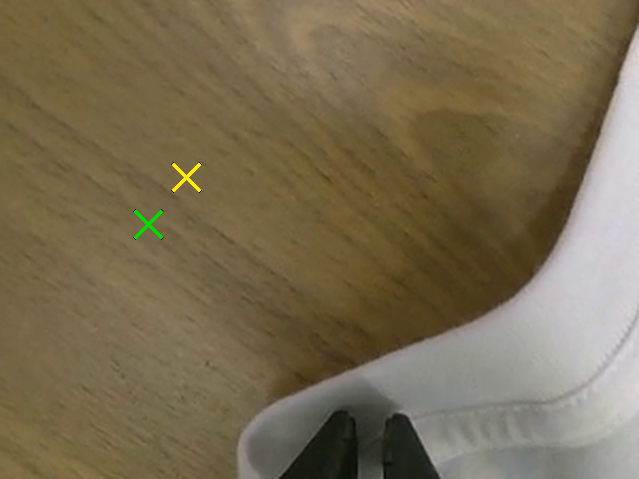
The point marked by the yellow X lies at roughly 0.148 m from the camera.
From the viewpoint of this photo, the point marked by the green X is 0.150 m away.
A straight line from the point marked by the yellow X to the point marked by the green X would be 0.011 m long.
